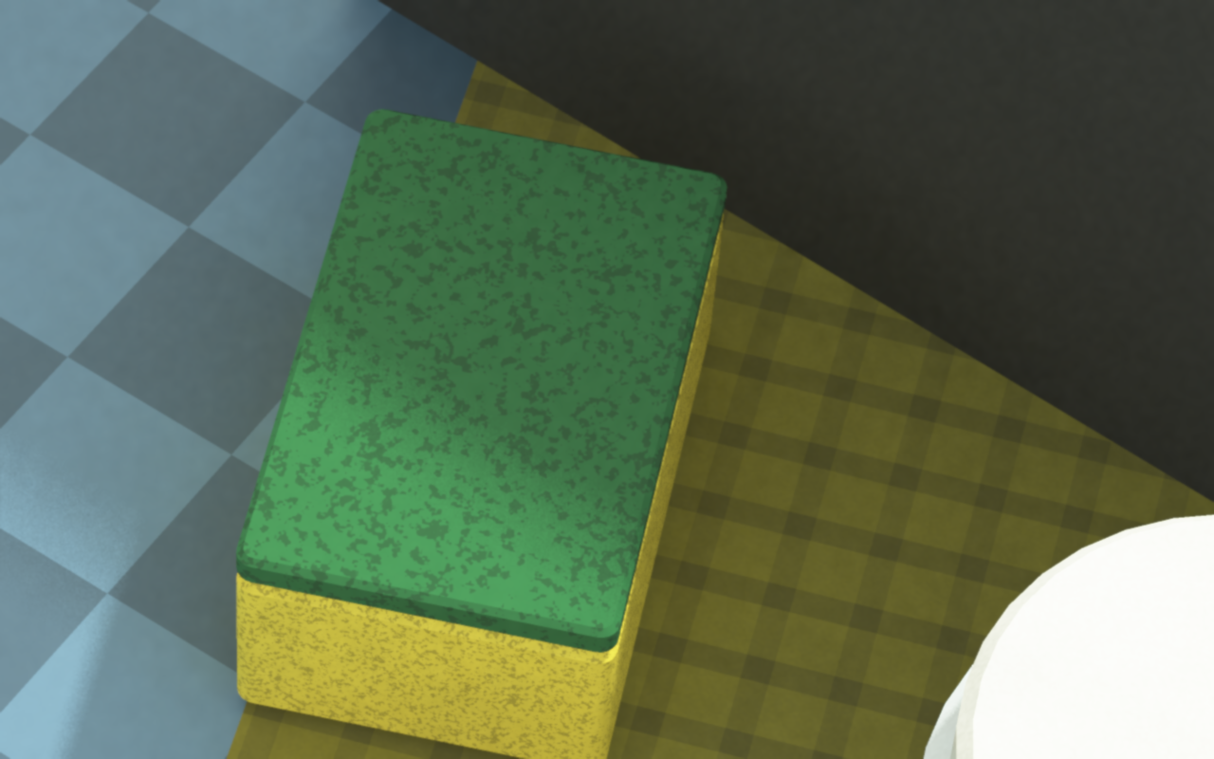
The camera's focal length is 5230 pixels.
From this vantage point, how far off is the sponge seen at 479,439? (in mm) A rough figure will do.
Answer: 780
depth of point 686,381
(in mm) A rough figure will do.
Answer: 805
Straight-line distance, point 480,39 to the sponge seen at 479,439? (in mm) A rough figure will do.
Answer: 111
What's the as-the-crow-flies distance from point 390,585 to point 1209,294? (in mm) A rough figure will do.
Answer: 134
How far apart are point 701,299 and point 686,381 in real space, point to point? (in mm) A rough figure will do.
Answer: 13
